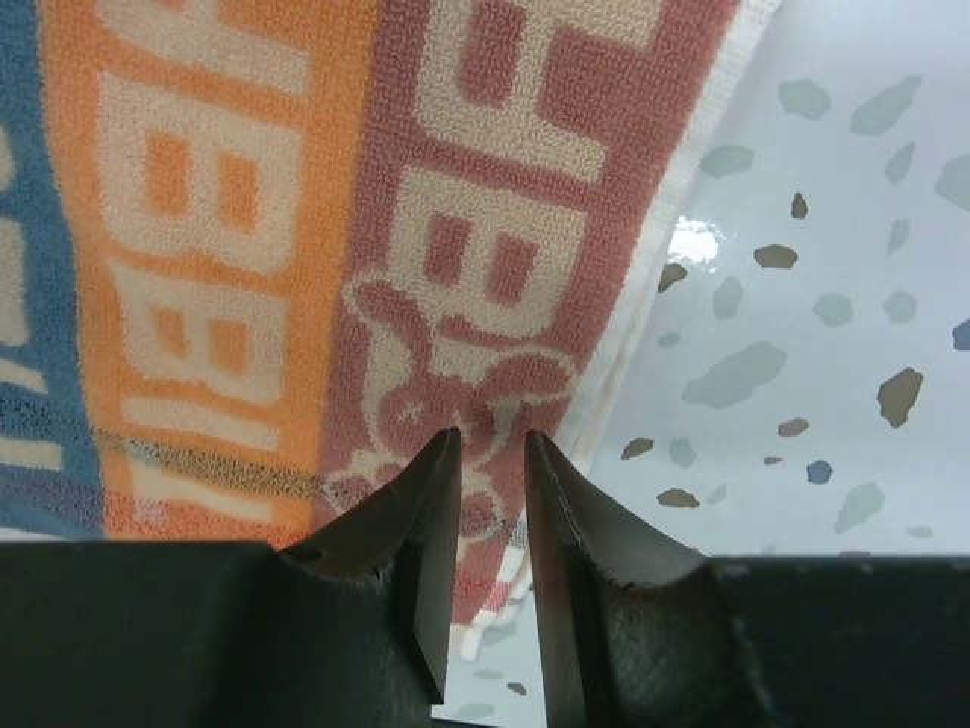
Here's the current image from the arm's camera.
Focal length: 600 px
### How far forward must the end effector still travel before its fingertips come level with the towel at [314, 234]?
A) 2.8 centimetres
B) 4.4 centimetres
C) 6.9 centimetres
A

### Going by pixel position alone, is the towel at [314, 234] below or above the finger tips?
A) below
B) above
B

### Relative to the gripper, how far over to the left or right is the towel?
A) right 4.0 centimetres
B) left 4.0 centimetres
B

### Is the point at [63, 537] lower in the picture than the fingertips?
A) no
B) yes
B

